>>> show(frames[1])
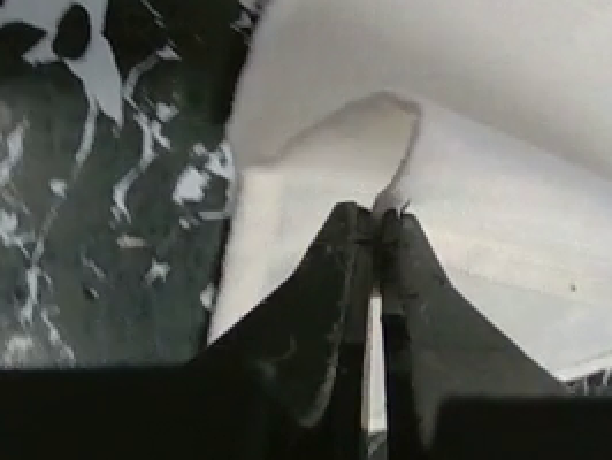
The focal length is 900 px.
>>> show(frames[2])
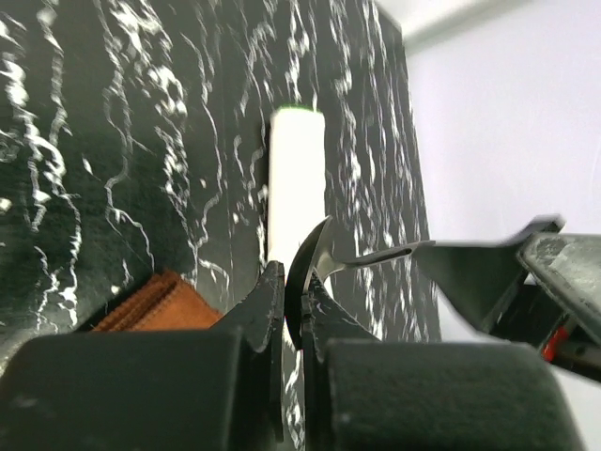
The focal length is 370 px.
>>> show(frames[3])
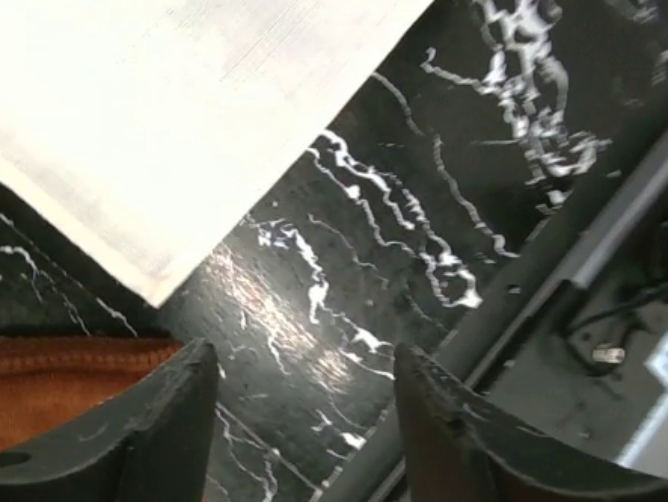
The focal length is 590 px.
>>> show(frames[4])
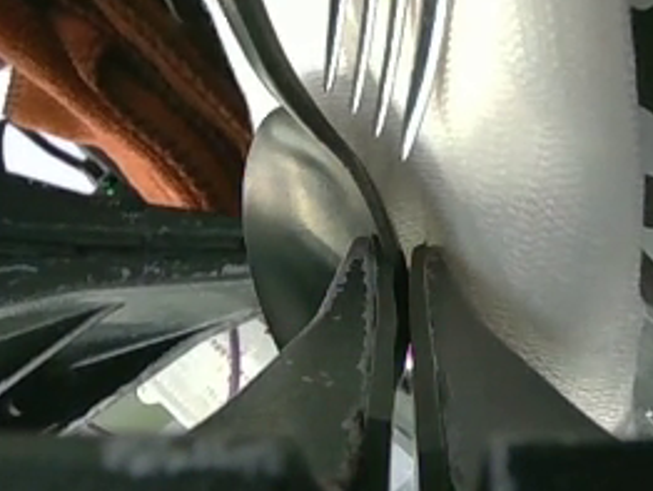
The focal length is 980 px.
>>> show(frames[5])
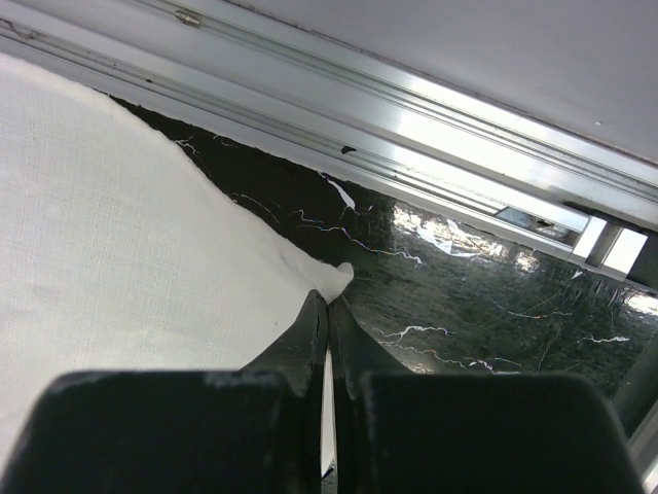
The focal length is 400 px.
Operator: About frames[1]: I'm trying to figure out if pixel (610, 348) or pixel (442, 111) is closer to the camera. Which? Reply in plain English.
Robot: The nearer one is pixel (442, 111).
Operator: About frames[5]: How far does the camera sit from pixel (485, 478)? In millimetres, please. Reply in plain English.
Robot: That's 28mm.
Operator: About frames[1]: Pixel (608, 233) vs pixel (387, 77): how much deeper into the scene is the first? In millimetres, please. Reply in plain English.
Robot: I'd say 68mm.
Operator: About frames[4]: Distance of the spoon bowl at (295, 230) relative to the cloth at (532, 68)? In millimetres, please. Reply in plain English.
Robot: About 71mm apart.
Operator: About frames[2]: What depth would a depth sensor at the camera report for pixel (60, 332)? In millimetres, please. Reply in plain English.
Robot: I'd estimate 246mm.
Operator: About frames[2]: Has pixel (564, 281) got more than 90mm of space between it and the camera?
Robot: yes
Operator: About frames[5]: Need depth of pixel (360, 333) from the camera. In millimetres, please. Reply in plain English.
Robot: I'd say 103mm.
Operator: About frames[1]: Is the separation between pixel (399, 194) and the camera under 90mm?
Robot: no
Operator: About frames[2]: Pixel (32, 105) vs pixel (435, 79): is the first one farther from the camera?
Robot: no
